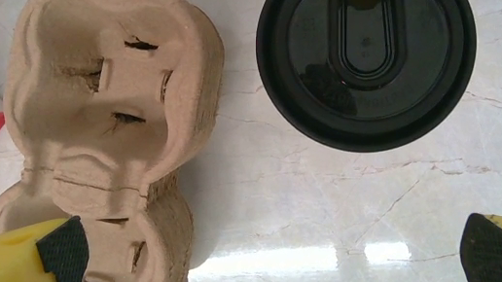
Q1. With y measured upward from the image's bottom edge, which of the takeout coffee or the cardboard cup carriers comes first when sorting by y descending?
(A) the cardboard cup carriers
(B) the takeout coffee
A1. (B)

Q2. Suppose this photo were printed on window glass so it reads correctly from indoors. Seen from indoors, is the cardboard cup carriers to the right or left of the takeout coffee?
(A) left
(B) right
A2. (A)

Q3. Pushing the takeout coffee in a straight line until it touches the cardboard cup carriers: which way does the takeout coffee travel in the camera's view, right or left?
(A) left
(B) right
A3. (A)

